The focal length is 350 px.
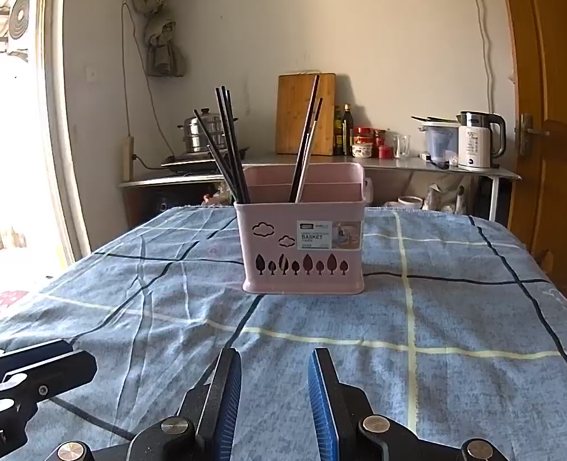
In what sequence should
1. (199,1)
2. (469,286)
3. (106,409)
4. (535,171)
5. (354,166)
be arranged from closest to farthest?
(106,409)
(469,286)
(354,166)
(535,171)
(199,1)

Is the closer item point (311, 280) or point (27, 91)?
point (311, 280)

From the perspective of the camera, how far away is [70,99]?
4.177 feet

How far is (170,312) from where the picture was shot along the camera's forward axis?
36.7cm

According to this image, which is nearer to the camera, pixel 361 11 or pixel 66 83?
pixel 66 83

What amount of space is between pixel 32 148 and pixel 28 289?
123.8 centimetres

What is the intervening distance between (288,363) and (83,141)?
154.0 centimetres

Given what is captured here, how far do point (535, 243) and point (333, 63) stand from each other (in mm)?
1324

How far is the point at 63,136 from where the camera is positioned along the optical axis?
1300 millimetres

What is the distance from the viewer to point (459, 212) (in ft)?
4.980

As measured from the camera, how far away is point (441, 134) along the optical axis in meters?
1.401

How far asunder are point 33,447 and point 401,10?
2.008 metres

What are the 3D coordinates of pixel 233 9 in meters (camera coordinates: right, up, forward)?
(-0.267, 1.283, 1.678)

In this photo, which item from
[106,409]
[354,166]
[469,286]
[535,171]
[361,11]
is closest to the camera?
[106,409]

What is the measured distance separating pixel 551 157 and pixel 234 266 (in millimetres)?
1464

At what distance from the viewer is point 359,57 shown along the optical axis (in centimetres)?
160.3

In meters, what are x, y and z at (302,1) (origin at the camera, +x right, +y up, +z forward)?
(0.114, 1.256, 1.575)

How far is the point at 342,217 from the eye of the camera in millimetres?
371

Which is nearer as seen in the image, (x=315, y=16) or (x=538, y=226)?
(x=538, y=226)

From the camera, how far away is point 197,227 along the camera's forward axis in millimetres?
680

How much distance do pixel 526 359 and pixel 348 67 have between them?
1.700m

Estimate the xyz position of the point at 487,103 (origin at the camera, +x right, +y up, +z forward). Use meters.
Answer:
(1.043, 0.684, 1.473)

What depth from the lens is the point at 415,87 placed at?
156.6 centimetres
